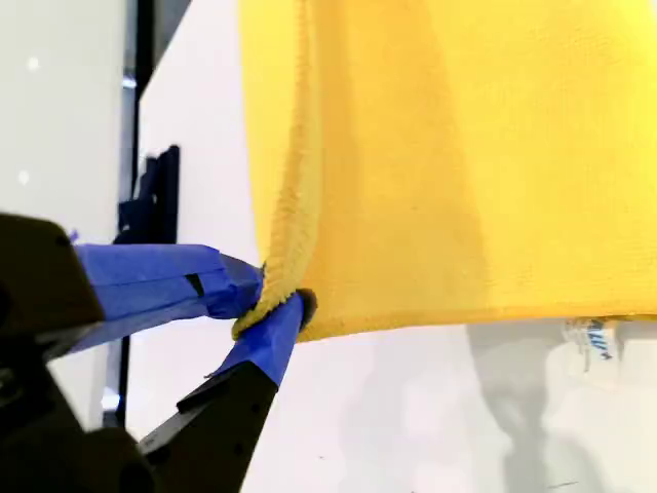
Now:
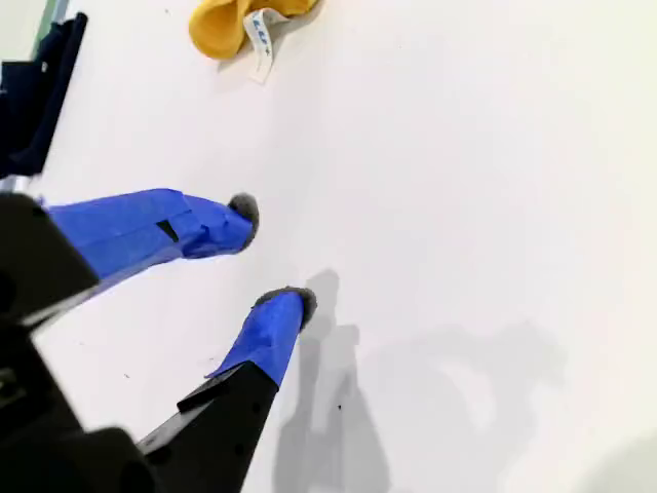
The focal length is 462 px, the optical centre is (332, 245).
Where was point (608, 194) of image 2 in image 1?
out of view
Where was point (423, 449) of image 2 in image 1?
out of view
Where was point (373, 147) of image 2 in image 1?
out of view
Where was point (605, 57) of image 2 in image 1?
out of view
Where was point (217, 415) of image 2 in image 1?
on the gripper
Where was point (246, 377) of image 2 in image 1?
on the gripper
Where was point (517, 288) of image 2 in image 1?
out of view
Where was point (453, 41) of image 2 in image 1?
out of view
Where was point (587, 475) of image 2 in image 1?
out of view
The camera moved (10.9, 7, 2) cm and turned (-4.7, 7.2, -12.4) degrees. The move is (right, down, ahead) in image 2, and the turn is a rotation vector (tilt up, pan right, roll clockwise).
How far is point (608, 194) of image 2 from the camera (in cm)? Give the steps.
Match in image 1: out of view, so can't triangulate
Estimated depth ≈ 11.0 cm
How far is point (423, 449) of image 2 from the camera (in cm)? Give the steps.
Match in image 1: out of view, so can't triangulate
Estimated depth ≈ 12.6 cm
